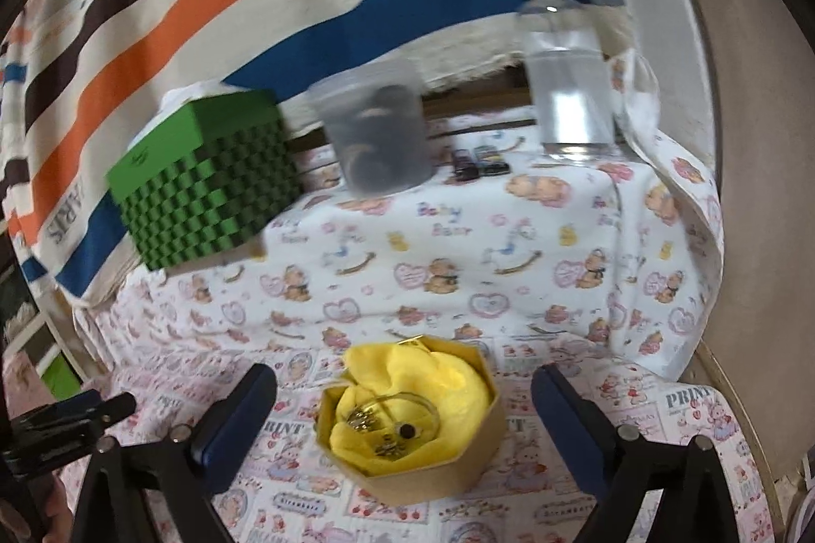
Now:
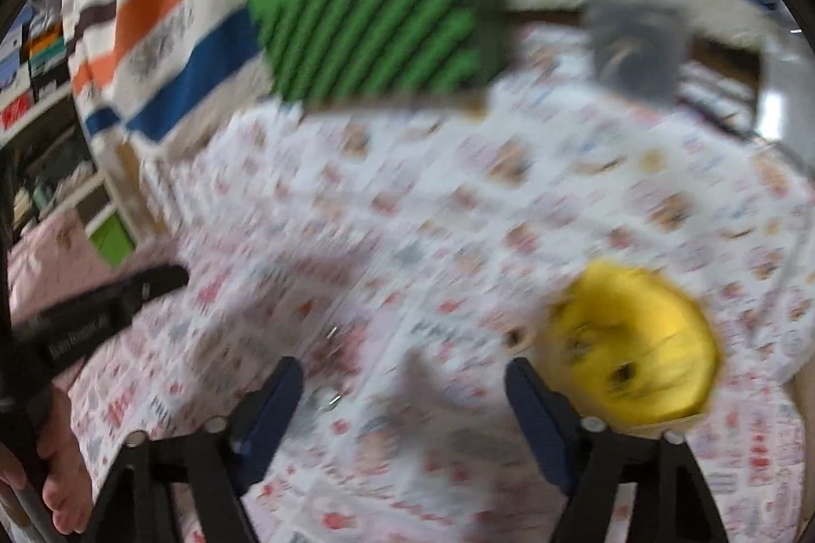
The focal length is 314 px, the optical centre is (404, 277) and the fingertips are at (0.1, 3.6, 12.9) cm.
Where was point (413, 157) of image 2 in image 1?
[236, 297]
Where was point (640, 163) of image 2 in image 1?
[390, 247]
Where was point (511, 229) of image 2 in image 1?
[323, 334]
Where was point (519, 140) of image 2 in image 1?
[293, 264]
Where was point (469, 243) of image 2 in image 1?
[300, 351]
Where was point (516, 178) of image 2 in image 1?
[304, 295]
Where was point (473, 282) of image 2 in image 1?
[299, 383]
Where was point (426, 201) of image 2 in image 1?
[258, 328]
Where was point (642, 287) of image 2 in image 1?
[413, 355]
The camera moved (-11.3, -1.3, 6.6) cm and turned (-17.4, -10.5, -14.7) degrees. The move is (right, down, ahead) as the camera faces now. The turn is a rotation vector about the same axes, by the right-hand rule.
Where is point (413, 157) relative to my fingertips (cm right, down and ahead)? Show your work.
In image 1: (236, 297)
Lens distortion: too large to triangulate
Estimated depth ≈ 23.8 cm
Right of the camera ≈ 0.7 cm
Down from the camera ≈ -9.7 cm
From the fingertips = (right, down, depth) − fingertips = (0.7, -9.7, 23.8) − (0.1, 3.6, 12.9) = (0.6, -13.3, 10.9) cm
Between the fingers? no
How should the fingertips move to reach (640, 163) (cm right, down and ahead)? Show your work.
In image 1: (390, 247)
Lens distortion: too large to triangulate
Estimated depth ≈ 15.6 cm
Right of the camera ≈ 15.9 cm
Down from the camera ≈ -7.7 cm
From the fingertips = (right, down, depth) − fingertips = (15.9, -7.7, 15.6) − (0.1, 3.6, 12.9) = (15.8, -11.3, 2.7) cm
Between the fingers? no
